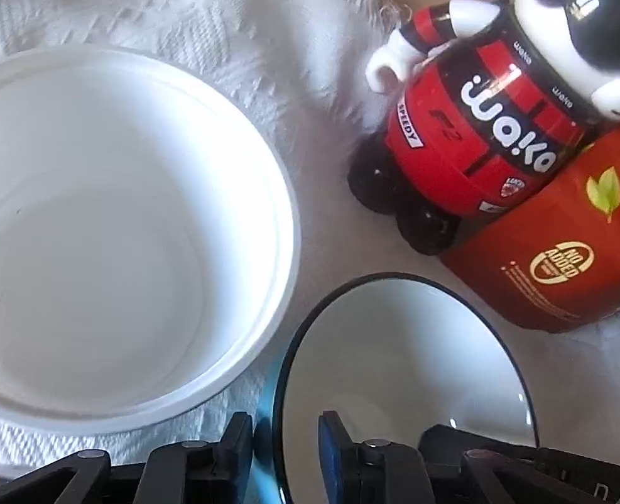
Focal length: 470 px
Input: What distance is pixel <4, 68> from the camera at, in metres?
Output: 0.143 metres
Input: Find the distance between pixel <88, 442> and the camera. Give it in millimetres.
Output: 166 millimetres
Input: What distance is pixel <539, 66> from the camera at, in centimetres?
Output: 20.0 centimetres
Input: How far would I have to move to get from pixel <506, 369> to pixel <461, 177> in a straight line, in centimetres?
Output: 11.0 centimetres
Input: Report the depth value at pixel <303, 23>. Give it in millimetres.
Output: 279 millimetres
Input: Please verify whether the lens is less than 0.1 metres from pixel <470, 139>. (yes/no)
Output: no
